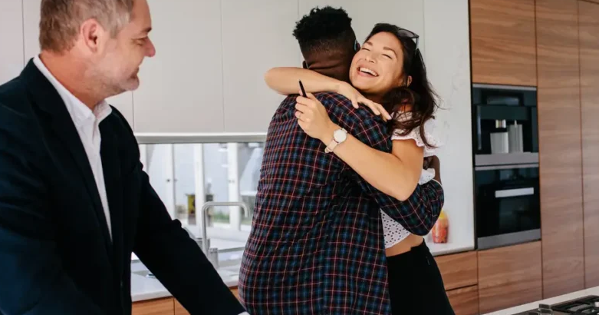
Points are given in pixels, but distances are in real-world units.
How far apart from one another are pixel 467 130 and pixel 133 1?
288 cm

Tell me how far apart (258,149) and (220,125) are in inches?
32.8

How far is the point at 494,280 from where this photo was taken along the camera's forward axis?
12.4 feet

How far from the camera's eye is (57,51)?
1.14m

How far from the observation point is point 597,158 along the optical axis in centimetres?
439

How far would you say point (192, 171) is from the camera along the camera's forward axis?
382 centimetres

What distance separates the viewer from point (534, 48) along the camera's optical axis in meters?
4.03

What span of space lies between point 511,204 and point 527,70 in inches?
31.5

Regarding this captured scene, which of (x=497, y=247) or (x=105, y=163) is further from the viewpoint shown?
(x=497, y=247)

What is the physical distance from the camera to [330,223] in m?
1.65

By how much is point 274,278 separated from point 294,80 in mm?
517

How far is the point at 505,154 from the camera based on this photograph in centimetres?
389

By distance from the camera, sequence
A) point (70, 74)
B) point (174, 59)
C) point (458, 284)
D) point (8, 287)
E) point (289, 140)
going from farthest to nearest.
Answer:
point (458, 284) → point (174, 59) → point (289, 140) → point (70, 74) → point (8, 287)

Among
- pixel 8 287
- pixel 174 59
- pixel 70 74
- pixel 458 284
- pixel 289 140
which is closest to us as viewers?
pixel 8 287

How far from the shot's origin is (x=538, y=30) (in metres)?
4.06

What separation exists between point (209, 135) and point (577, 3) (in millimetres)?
2596

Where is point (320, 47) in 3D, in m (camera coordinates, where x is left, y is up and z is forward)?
(-0.06, 0.29, 1.82)

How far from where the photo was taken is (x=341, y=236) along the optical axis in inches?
64.8

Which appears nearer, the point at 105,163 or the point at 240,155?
the point at 105,163

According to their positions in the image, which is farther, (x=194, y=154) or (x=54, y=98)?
(x=194, y=154)

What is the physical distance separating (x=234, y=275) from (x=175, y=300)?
47 centimetres

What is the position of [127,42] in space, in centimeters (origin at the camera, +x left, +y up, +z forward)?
(28, 19, 114)

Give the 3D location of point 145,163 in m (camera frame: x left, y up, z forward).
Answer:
(0.82, -0.03, 3.67)
